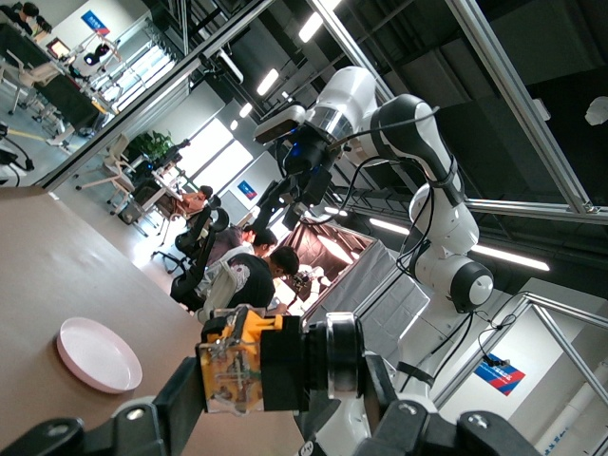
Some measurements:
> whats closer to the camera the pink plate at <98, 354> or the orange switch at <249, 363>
orange switch
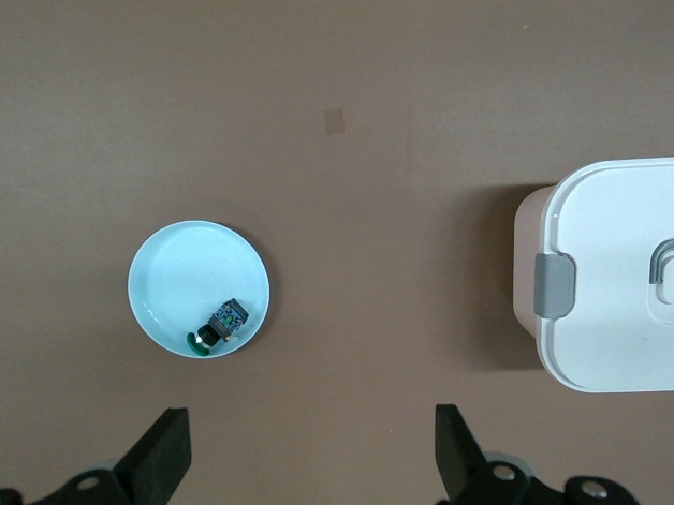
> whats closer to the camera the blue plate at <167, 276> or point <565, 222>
point <565, 222>
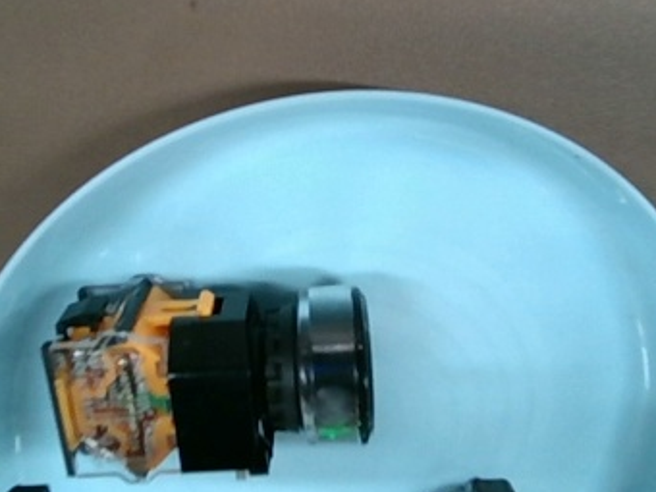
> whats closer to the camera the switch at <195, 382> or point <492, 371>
switch at <195, 382>
